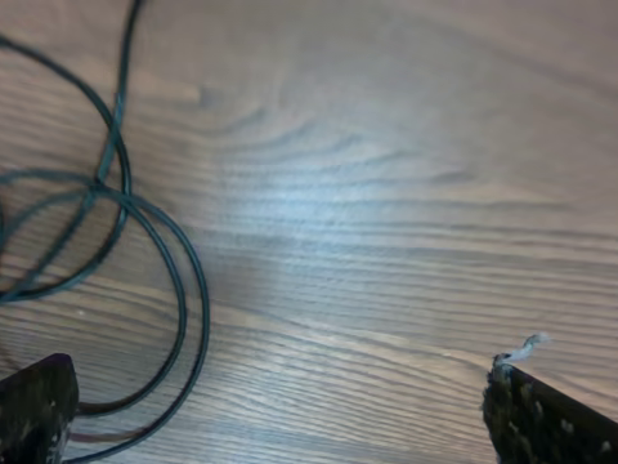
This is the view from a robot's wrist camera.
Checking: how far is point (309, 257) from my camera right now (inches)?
about 10.3 inches
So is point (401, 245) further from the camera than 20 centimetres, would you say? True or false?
true
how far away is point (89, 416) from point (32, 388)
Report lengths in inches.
about 7.5 inches
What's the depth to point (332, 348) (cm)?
about 26.7 centimetres
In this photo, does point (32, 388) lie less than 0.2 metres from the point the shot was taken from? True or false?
true
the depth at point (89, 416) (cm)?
about 23.4 centimetres
